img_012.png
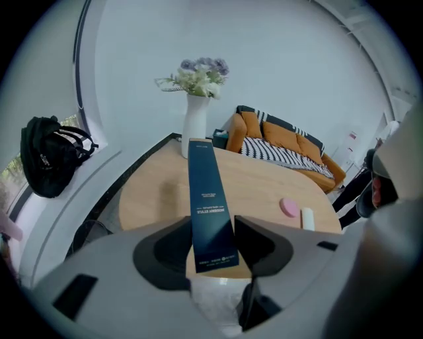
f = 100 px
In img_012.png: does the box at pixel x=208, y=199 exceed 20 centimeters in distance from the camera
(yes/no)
no
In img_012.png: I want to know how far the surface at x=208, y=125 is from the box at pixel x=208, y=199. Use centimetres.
about 139.3 centimeters
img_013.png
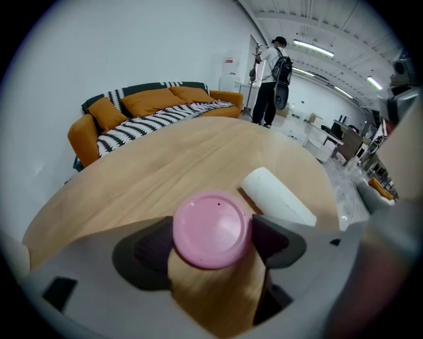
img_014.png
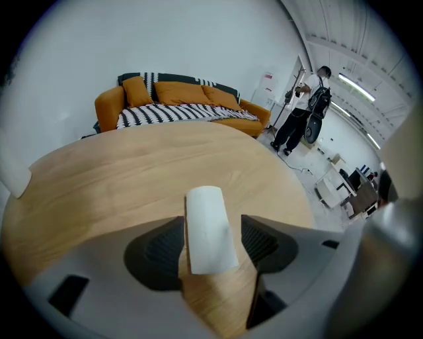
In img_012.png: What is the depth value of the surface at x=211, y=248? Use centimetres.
about 7.8 centimeters
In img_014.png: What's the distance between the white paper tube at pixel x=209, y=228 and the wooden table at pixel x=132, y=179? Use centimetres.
about 14.7 centimeters
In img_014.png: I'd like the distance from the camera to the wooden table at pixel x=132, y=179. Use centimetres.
about 14.3 centimeters
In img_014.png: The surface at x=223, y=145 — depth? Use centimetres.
about 29.3 centimeters
